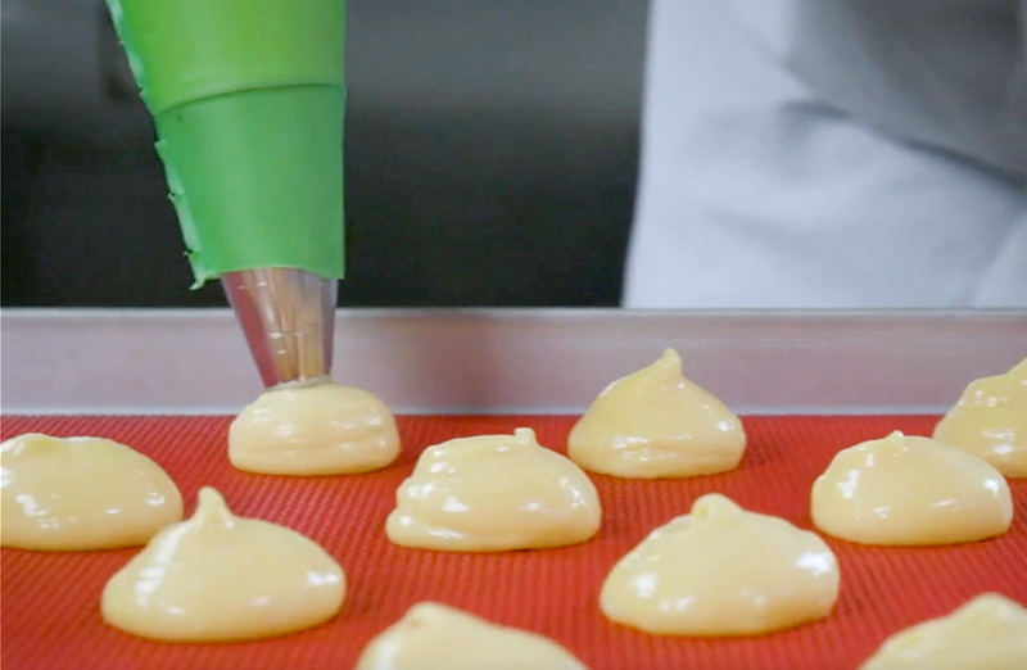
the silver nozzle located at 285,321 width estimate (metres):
0.029
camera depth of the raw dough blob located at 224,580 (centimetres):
40.1
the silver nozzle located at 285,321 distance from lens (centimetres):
51.0
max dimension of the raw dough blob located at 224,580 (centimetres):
4.3
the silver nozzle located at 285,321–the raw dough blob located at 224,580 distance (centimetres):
11.8
